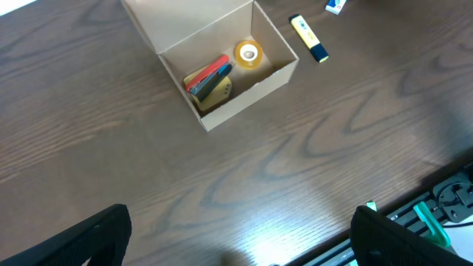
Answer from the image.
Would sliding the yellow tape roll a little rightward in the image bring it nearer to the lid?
no
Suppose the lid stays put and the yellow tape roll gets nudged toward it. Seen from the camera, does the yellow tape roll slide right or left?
left
